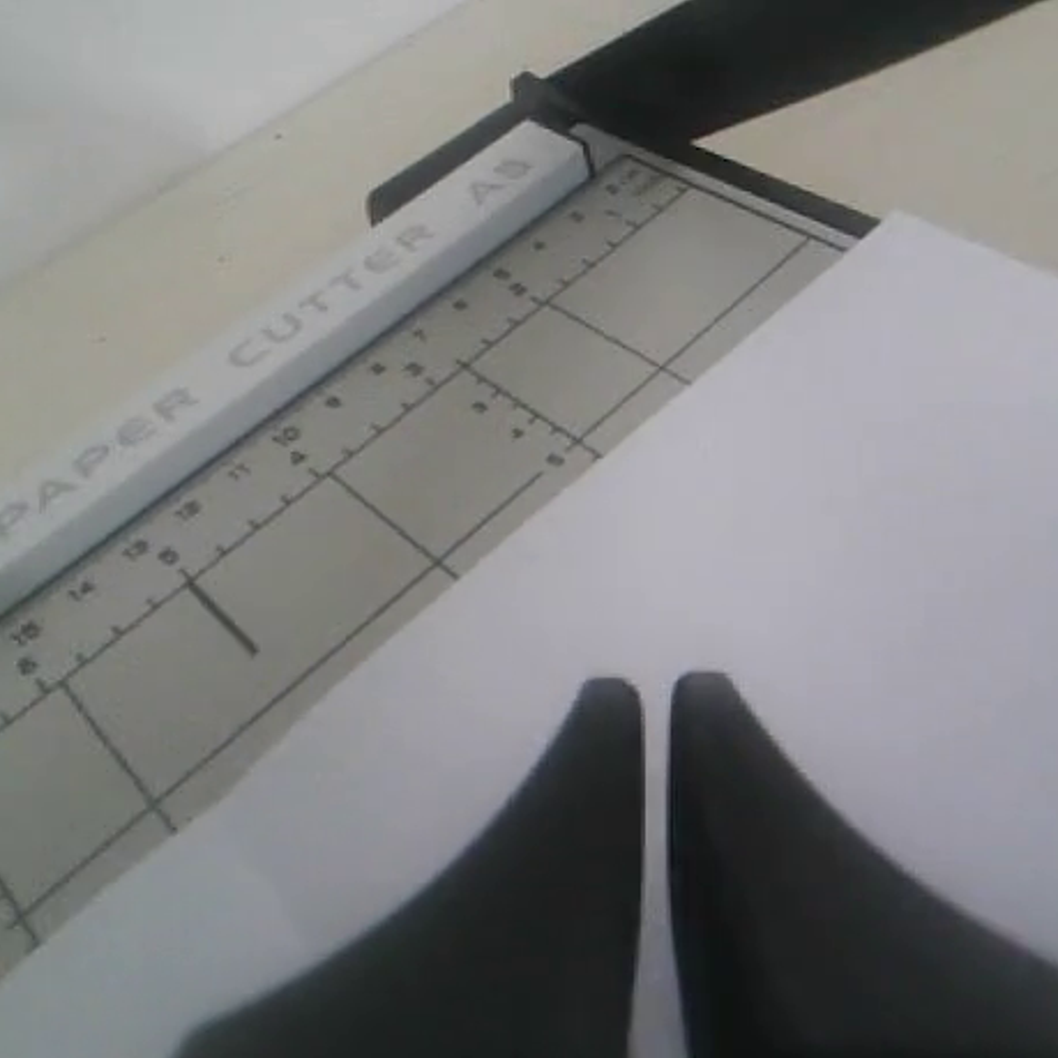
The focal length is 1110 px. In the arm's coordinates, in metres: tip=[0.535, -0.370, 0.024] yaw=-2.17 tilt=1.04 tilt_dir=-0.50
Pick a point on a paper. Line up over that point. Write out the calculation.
Paper: pixel (1040, 568)
Where the gripper would land: (664, 835)
Gap right in the picture ~ 0.052 m
Gap up in the picture ~ 0.034 m
Picture right, in the arm's axes = (cos(yaw), sin(yaw)) = (cos(-2.17), sin(-2.17)) = (-0.564, -0.826)
Picture up, in the arm's axes = (-sin(yaw), cos(yaw)) = (0.826, -0.564)
Move = gap right * picture right + gap up * picture up = 0.052 * (-0.564, -0.826) + 0.034 * (0.826, -0.564) = (-0.001, -0.062) m
Goal = tip + move = (0.535, -0.370) + (-0.001, -0.062) = (0.534, -0.432) m
Distance to move = sqrt((-0.001)**2 + (-0.062)**2) = 0.062 m
Lined up before moving (within 0.02 m)? 0.062 >= 0.02, so no
